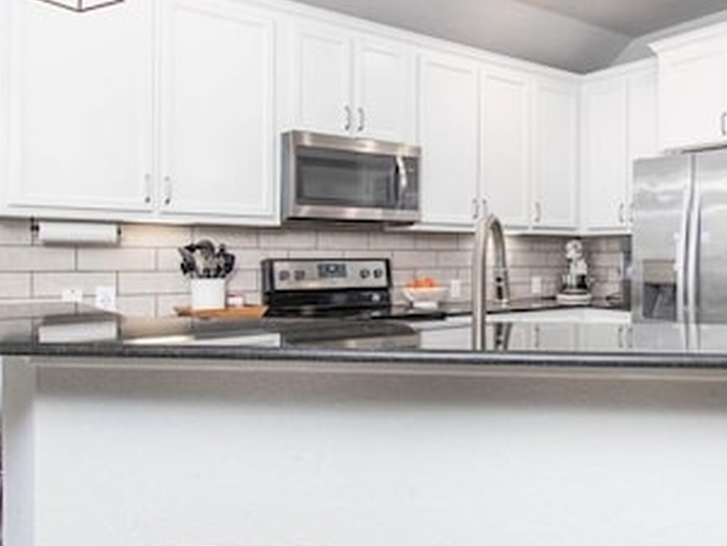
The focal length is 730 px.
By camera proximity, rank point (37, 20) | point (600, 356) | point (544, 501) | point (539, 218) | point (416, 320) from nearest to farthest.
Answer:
point (600, 356) → point (544, 501) → point (37, 20) → point (416, 320) → point (539, 218)

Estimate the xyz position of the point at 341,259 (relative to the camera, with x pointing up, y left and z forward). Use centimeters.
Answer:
(7, 10, 407)

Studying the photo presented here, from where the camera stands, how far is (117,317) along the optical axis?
1.94 metres

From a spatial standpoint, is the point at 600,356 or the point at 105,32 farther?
the point at 105,32

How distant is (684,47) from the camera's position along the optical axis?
376cm

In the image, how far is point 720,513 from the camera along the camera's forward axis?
1.19m

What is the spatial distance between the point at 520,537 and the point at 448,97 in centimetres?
324

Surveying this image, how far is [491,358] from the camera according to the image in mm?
1085

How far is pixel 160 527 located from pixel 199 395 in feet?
0.88

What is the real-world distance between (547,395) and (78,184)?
2.53 m

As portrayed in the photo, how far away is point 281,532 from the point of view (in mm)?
1447

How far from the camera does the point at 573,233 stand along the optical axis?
4.69 m

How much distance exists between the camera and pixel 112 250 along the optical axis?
11.7 feet

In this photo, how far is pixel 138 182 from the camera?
133 inches

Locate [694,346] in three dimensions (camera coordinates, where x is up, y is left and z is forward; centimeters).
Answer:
(-12, -53, 109)

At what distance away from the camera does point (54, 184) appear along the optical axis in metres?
3.22

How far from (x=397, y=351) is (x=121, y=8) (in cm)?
271

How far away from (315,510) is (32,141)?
7.67 ft

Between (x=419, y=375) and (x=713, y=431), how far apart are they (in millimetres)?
537

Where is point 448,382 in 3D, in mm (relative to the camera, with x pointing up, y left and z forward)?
(-204, -163, 1350)

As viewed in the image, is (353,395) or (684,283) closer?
(353,395)

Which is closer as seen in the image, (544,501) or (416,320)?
(544,501)

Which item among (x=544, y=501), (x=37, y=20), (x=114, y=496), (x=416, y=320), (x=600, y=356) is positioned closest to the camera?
(x=600, y=356)
